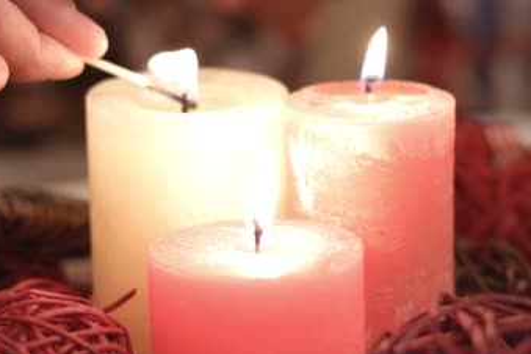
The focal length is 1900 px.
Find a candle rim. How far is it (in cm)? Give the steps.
Position in the image: (304, 263)
Endpoints: (148, 254), (362, 245)
Size in pixels = sqrt((362 - 148)^2 + (254 - 245)^2) = 214 px
Actual size: about 7.4 cm
Depth = focal length * actual size / size in pixels = 1900 * 7.4 / 214 = 65.7 cm
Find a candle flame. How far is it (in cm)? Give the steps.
Position in the image: (375, 60)
Endpoints: (368, 90), (382, 27)
Size in pixels = sqrt((382 - 368)^2 + (90 - 27)^2) = 65 px
Actual size: about 2.5 cm
Depth = focal length * actual size / size in pixels = 1900 * 2.5 / 65 = 73.1 cm
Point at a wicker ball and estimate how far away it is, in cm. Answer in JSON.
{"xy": [480, 346], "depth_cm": 57.1}
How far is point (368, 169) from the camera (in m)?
0.69
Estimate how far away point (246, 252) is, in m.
0.64
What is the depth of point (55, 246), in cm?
78.0
